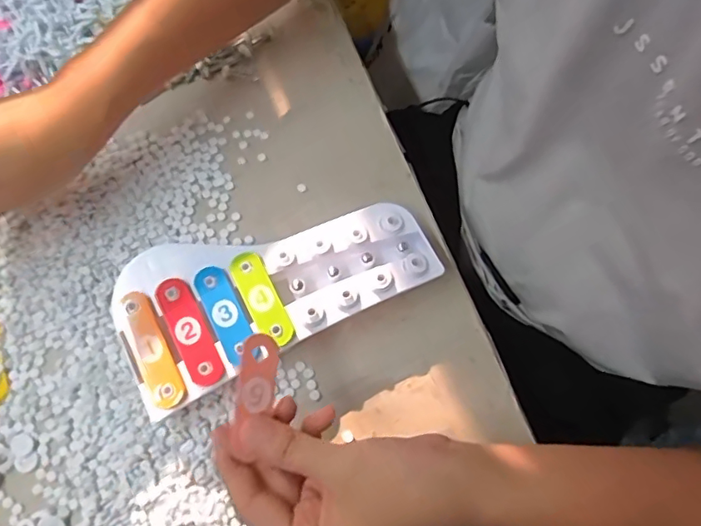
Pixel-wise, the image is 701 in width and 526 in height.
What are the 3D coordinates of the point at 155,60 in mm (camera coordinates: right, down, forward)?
(-132, -137, 359)

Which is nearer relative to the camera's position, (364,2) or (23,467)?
(23,467)

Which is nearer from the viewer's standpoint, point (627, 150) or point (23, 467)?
point (627, 150)

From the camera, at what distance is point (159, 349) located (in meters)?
0.36

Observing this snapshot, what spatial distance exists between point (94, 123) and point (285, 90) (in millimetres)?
170

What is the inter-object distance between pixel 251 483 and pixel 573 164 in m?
0.28

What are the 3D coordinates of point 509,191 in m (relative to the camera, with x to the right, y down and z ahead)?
(0.122, -0.054, 0.407)

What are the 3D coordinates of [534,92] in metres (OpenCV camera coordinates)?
(0.118, -0.109, 0.341)

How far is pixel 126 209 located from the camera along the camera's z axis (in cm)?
42.8

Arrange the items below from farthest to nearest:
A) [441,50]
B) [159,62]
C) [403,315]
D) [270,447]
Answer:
[441,50] > [403,315] > [159,62] > [270,447]

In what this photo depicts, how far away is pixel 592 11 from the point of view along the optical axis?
27.4 cm

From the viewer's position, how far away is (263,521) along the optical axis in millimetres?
272

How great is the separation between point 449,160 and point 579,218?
19.7 centimetres

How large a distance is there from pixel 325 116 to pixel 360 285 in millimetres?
165

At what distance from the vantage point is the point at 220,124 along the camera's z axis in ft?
1.49

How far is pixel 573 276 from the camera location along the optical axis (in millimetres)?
391

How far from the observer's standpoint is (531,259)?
0.41m

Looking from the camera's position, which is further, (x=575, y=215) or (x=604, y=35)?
(x=575, y=215)

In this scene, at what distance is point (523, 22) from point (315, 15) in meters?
0.22

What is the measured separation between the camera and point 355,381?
39.5 centimetres

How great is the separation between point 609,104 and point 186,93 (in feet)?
1.10

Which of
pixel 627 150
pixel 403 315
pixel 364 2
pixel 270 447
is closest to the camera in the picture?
pixel 270 447

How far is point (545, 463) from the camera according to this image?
0.31m
